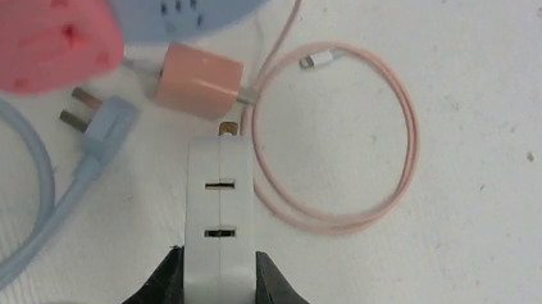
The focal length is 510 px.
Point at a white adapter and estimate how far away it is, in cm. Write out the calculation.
Location: (219, 235)
Endpoints: (185, 248), (254, 248)
Size in pixels = 254 - 185 = 69 px
Physical size ~ 1.6 cm
Depth = focal length * physical size / size in pixels = 510 * 1.6 / 69 = 11.8 cm
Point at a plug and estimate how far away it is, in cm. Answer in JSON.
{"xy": [108, 128], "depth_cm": 26.2}
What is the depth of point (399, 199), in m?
0.33
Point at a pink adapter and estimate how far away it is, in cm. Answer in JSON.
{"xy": [19, 14], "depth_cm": 16.4}
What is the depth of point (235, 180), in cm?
12.3
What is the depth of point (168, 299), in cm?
10.2
